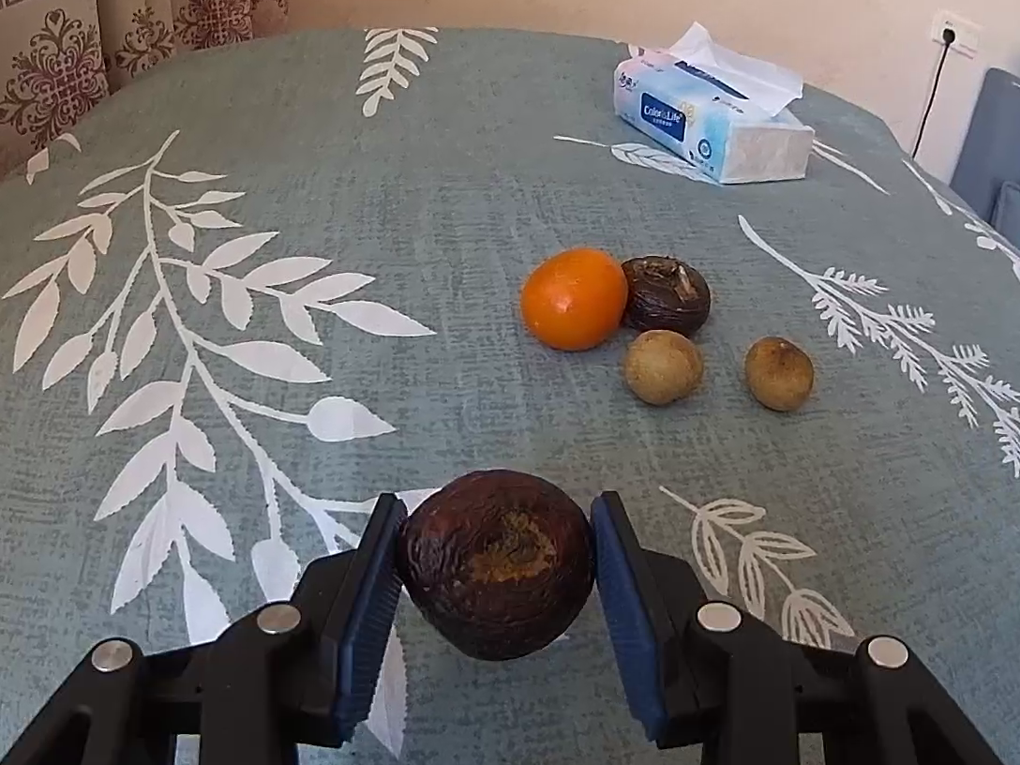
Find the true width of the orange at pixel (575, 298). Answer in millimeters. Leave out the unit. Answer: 40
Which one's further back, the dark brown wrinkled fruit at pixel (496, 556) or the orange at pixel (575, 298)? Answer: orange
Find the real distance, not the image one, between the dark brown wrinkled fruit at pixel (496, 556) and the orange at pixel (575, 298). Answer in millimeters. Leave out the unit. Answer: 120
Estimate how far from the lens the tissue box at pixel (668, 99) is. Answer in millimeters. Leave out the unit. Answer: 342
